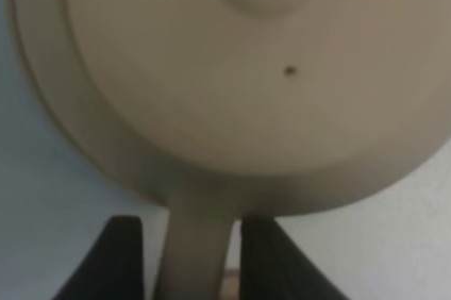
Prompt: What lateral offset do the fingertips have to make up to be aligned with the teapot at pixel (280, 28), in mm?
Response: Right: 19 mm.

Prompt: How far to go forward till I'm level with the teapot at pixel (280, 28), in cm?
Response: 3.1 cm.

